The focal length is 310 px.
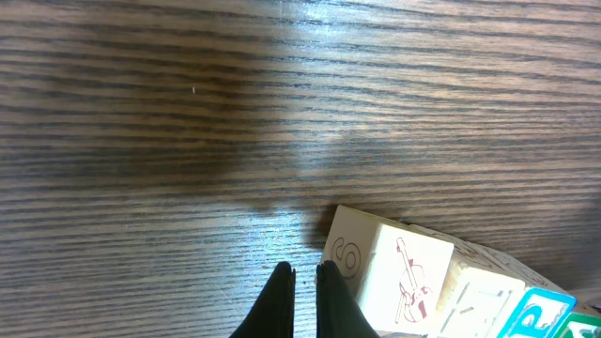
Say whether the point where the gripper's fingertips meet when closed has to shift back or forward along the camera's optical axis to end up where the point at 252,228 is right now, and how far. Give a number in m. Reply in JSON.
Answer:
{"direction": "forward", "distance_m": 0.018}

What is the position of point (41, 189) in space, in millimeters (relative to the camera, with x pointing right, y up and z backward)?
(-82, -6, -95)

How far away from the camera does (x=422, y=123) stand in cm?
10.9

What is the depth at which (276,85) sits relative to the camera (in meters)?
0.095

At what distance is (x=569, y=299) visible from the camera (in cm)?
11.3

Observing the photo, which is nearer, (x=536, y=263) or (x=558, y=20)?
(x=558, y=20)

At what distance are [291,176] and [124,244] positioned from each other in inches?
2.51

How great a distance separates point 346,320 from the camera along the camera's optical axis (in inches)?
2.40

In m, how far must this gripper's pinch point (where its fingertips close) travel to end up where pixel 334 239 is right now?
0.021

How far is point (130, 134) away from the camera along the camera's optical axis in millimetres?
93

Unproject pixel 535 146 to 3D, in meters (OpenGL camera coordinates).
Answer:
(0.094, 0.009, -0.121)

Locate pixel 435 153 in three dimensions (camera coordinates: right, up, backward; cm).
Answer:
(5.0, 0.6, -11.4)

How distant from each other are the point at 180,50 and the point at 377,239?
3.09 inches

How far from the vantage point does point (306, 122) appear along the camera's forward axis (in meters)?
0.101

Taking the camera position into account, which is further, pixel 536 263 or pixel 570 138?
pixel 536 263

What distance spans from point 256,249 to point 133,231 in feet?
0.143

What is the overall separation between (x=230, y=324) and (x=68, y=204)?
0.077 m

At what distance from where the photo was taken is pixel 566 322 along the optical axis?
0.385ft

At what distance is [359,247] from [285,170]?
35mm

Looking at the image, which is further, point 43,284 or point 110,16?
point 43,284

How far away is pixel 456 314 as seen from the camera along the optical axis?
102 millimetres

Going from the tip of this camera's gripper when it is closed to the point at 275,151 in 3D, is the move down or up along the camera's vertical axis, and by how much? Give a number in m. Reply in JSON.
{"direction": "up", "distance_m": 0.040}

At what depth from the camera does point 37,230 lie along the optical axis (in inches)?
3.91

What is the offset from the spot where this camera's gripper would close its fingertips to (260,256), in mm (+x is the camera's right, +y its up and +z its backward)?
(-15, 0, -23)

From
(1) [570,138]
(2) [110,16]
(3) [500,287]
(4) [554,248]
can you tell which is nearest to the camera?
(2) [110,16]

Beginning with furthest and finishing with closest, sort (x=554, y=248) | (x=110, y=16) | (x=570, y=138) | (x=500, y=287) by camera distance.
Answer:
(x=554, y=248), (x=570, y=138), (x=500, y=287), (x=110, y=16)

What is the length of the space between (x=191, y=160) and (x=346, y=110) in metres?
0.054
